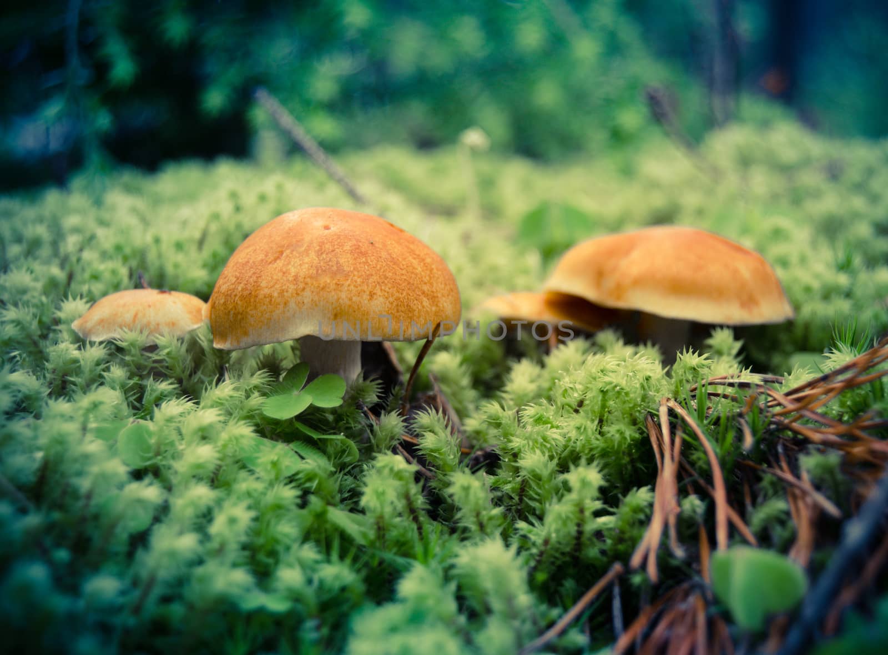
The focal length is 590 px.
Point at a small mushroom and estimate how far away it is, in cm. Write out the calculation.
Position in the image: (673, 281)
Edges: (556, 268), (785, 295)
Apparent size = √((785 − 556)² + (295 − 268)²) = 231 px
Physical size ≈ 6.3 cm
Depth = focal length × physical size ÷ apparent size = 590 × 6.3 ÷ 231 = 16.1 cm
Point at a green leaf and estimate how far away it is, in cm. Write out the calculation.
Position in the image: (756, 584)
Edges: (711, 573), (803, 595)
Apparent size = √((803 − 711)² + (595 − 573)²) = 95 px
Physical size ≈ 1.3 cm
Depth = focal length × physical size ÷ apparent size = 590 × 1.3 ÷ 95 = 8.1 cm
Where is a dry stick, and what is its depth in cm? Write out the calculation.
Position in the image: (716, 477)
Edges: (673, 400), (726, 548)
Apparent size = √((726 − 673)² + (548 − 400)²) = 157 px
Physical size ≈ 2.8 cm
Depth = focal length × physical size ÷ apparent size = 590 × 2.8 ÷ 157 = 10.5 cm
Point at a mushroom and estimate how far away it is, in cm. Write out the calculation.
Position in the image: (331, 287)
Edges: (213, 293), (455, 284)
Apparent size = √((455 − 213)² + (293 − 284)²) = 242 px
Physical size ≈ 5.1 cm
Depth = focal length × physical size ÷ apparent size = 590 × 5.1 ÷ 242 = 12.4 cm
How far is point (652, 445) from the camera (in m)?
0.120
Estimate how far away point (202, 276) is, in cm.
17.1
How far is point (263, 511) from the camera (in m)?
0.108
